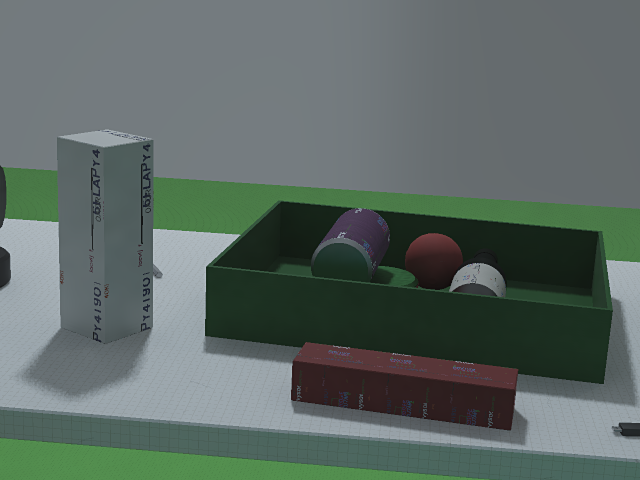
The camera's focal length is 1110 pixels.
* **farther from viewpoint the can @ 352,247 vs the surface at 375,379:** can @ 352,247
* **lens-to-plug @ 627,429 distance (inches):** 37.4
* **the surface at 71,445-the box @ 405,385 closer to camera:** box @ 405,385
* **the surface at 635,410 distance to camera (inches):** 39.6
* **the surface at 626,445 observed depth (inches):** 36.8
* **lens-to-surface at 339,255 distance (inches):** 45.2
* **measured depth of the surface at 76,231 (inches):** 43.2
